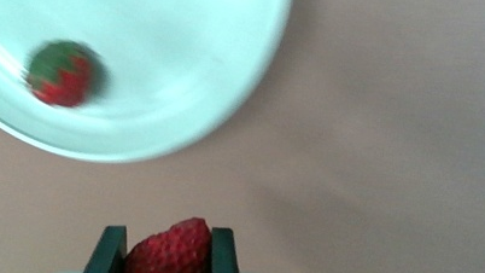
Depth estimate for the strawberry at (60, 65), please. Use a full sentence.
The z-distance from the camera to the strawberry at (60, 65) is 22.4 cm.
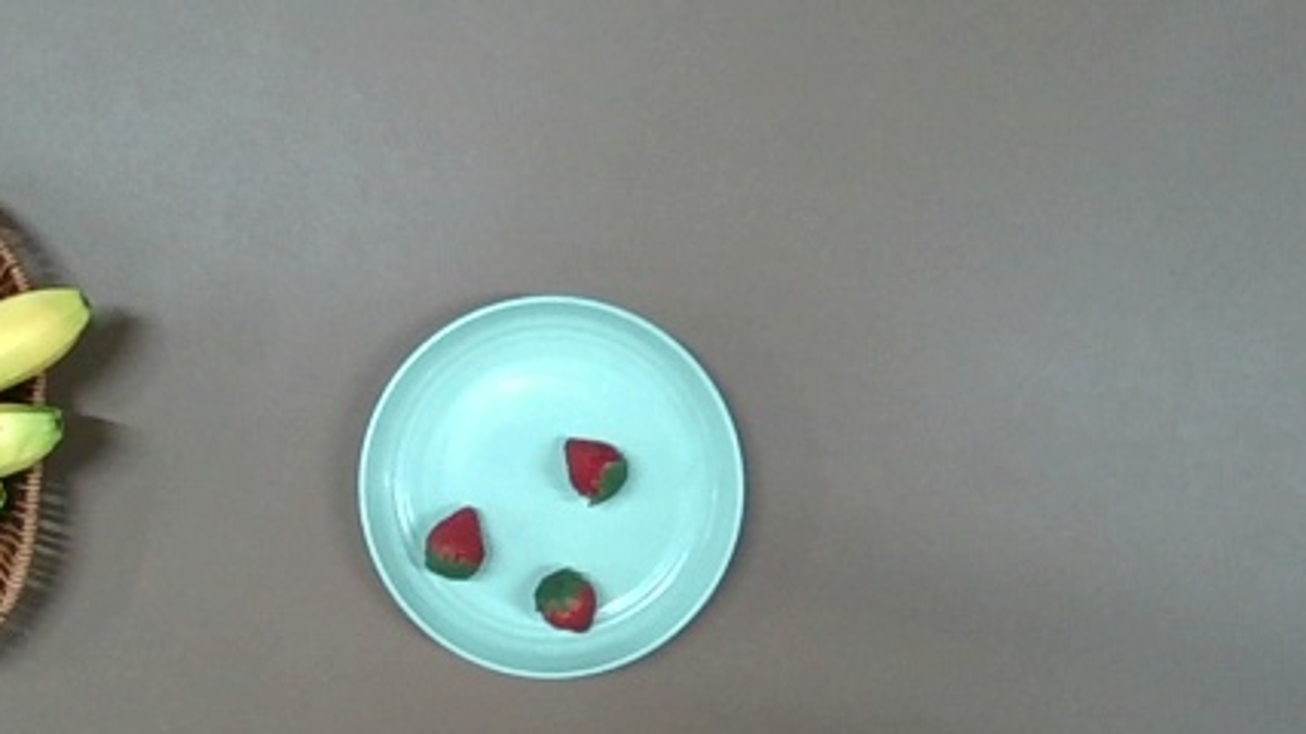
Depth estimate for the dark-red strawberry at (601, 469), please. Use a full sentence.
The z-distance from the camera to the dark-red strawberry at (601, 469) is 60.5 cm.
